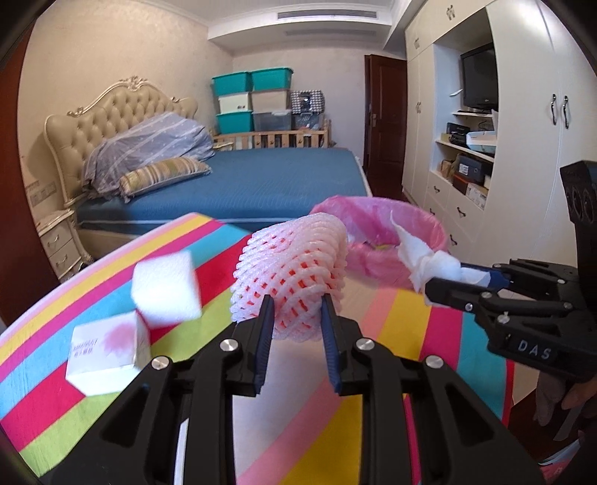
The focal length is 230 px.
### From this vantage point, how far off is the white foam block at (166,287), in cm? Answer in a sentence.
Looking through the camera, the white foam block at (166,287) is about 18.9 centimeters away.

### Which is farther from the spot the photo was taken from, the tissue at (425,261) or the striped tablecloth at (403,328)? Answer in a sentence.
Of the pair the tissue at (425,261) and the striped tablecloth at (403,328), the one farther out is the striped tablecloth.

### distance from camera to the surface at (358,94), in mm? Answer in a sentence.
The z-distance from the camera to the surface at (358,94) is 3035 millimeters.

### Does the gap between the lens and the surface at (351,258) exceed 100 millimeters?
yes

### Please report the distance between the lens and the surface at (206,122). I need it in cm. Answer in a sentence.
The depth of the surface at (206,122) is 273.7 centimeters.

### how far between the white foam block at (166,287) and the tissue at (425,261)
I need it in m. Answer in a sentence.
The real-world distance between the white foam block at (166,287) and the tissue at (425,261) is approximately 0.225 meters.

